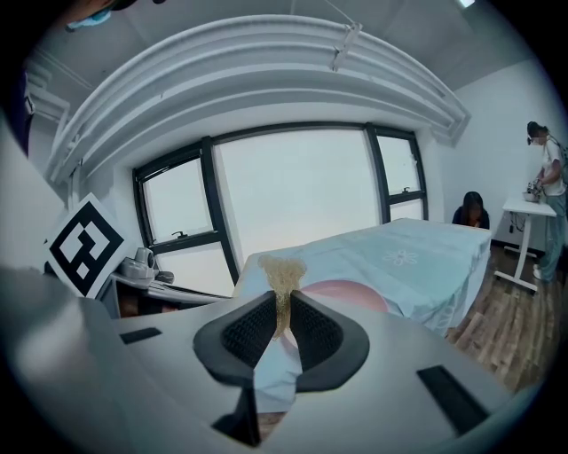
Give the depth of the yellow sponge near (281, 270) relative to the camera. A rough figure will do. Tell me briefly.
Somewhere near 0.11 m.
Tell me how far into the scene the spot at pixel (340, 157) sits, measured from the camera. A rough figure will do. Tell me briefly.
1.21 m or so.
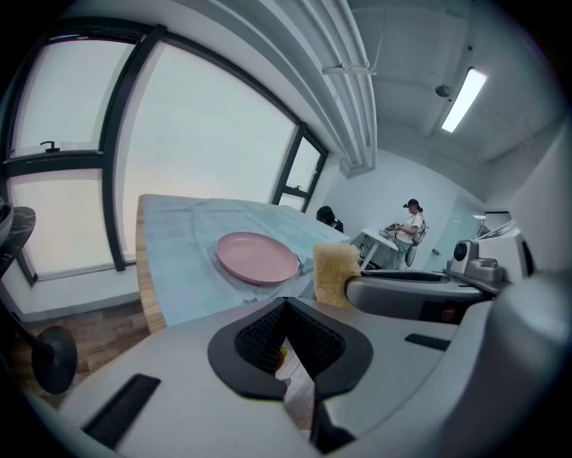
Give the depth of the spot at pixel (252, 292) relative to the camera. A rough figure will do. Tell me briefly.
Somewhere near 0.28 m.
Tell me how far into the scene the spot at pixel (383, 167) sits, measured from the camera. A rough figure will do. Tell me briefly.
2.27 m or so.
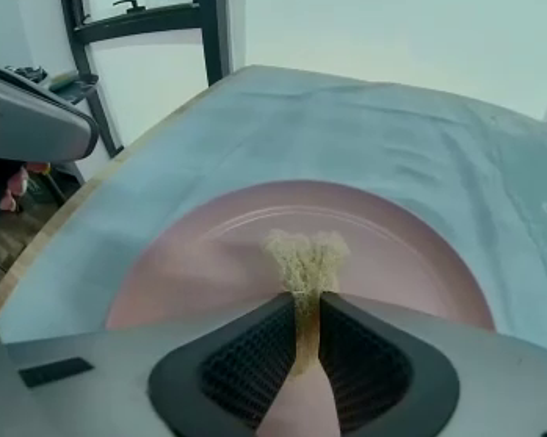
Give the depth of the sponge near (306, 257) relative to the camera. A rough figure will do. Tell me briefly.
Somewhere near 0.12 m.
Tell me how far into the scene the spot at pixel (323, 278) sits, measured from the camera. A rough figure will do. Tell me briefly.
0.11 m or so.
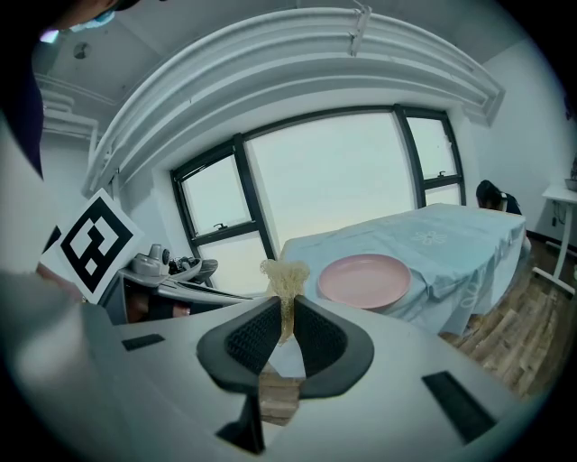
Give the depth of the plate near (364, 280) relative to the camera. A rough figure will do. Tell me briefly.
Somewhere near 0.34 m.
Tell me how far into the scene the spot at pixel (283, 300) sits, measured from the camera. A rough figure will do. Tell me briefly.
0.11 m or so.
